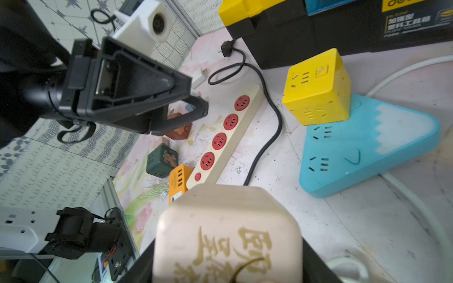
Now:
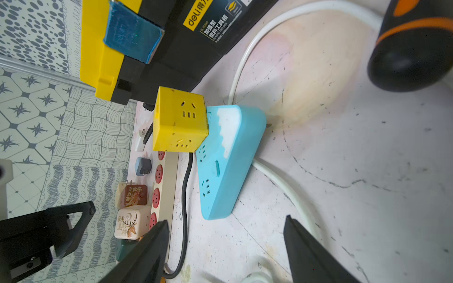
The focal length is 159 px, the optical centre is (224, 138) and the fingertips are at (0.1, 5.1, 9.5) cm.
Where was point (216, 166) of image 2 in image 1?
[357, 154]
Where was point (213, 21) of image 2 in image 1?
[412, 15]
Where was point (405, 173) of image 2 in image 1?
out of view
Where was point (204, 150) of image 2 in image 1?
[328, 131]
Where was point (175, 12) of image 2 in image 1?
out of view
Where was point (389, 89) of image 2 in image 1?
out of view
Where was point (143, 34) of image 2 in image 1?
out of view
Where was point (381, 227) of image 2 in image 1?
out of view
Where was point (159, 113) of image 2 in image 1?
[332, 76]
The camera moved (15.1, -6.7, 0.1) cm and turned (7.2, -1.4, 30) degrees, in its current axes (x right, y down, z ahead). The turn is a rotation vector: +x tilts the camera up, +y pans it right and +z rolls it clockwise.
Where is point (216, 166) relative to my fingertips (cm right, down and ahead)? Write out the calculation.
In image 1: (357, 154)
Lens distortion: small
With the camera's turn undone = (357, 154) rotated by (-7.2, 1.4, -30) degrees = (358, 103)
Disparity in x = 358 - 216 = 142 px
Pixels from centre = 358 - 224 = 134 px
Depth = (focal length × move right - pixels from centre × move ahead) / disparity = (159 × 15.1 - 134 × 0.1) / 142 = (2400.9 - 13.4) / 142 = 2387.5 / 142 = 16.8 cm
Right of the camera ≈ -0.8 cm
Down from the camera ≈ 2.8 cm
From the fingertips = (right, down, depth) - fingertips = (-0.8, 2.8, 16.8) - (0.1, 5.1, 9.5) = (-0.9, -2.3, 7.3) cm
Between the fingers? no
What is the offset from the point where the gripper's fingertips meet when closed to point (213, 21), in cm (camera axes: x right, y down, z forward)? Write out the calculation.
In image 1: (412, 15)
Lens distortion: small
With the camera's turn undone = (412, 15) rotated by (-7.2, 1.4, -30) degrees = (324, -27)
Disparity in x = 324 - 213 = 111 px
Pixels from centre = 324 - 224 = 100 px
Depth = (focal length × move right - pixels from centre × move ahead) / disparity = (159 × 15.1 - 100 × 0.1) / 111 = (2400.9 - 10) / 111 = 2390.9 / 111 = 21.5 cm
Right of the camera ≈ -1.5 cm
Down from the camera ≈ -14.8 cm
From the fingertips = (right, down, depth) - fingertips = (-1.5, -14.8, 21.5) - (0.1, 5.1, 9.5) = (-1.6, -19.9, 12.0) cm
Between the fingers? no
